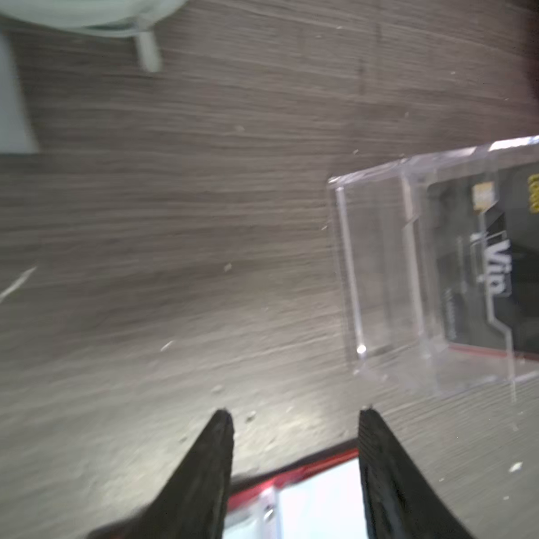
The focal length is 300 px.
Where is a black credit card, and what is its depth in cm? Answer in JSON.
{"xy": [496, 232], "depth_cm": 14.3}
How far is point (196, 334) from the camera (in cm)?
14.3
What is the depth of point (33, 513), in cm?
12.0
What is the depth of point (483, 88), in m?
0.215
